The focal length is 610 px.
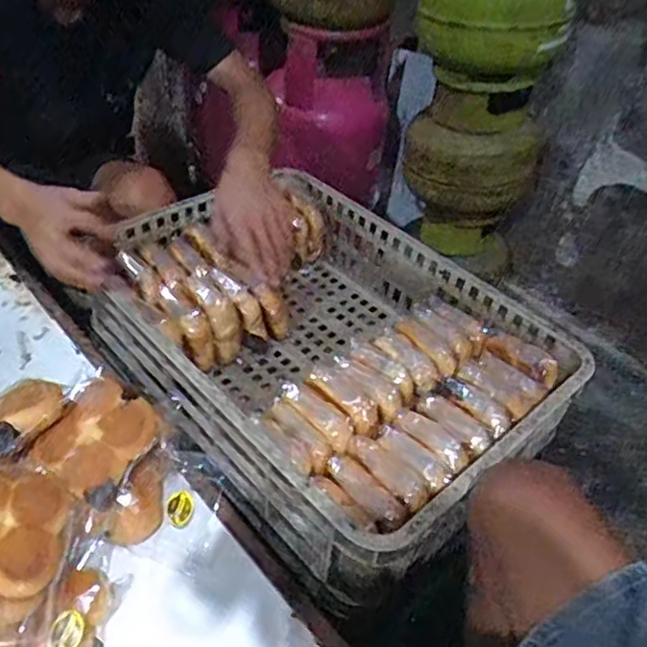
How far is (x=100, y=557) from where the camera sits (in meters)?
0.677

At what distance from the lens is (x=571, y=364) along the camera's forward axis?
760 mm

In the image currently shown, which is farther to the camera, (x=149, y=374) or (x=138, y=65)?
(x=138, y=65)

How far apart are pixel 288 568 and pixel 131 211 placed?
541mm

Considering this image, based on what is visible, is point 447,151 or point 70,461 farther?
point 447,151

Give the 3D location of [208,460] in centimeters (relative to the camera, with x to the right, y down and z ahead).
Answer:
(-13.8, 16.5, 73.9)

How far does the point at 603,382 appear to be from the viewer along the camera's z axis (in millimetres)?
1203

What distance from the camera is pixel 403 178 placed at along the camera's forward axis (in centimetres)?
135.9

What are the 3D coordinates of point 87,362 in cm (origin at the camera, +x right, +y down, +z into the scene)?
(-33.7, 5.6, 87.7)

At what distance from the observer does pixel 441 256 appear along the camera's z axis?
88.3 centimetres

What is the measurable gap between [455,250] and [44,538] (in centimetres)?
100.2

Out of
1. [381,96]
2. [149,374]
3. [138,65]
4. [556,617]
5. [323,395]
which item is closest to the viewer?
[556,617]

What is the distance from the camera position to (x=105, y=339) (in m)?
0.876

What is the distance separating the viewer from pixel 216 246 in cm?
87.2

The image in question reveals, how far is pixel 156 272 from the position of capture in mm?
853

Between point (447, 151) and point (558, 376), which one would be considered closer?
point (558, 376)

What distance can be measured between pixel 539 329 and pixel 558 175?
21.39 inches

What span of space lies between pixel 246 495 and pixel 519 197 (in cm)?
76.1

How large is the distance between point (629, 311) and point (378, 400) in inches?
30.10

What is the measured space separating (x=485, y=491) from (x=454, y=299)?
1.214 feet

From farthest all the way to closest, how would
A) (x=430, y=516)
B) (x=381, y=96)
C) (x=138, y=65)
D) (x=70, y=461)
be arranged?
(x=381, y=96), (x=138, y=65), (x=70, y=461), (x=430, y=516)

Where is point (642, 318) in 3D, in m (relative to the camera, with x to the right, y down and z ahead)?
(0.638, -0.011, 1.226)

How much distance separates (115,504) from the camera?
647 mm
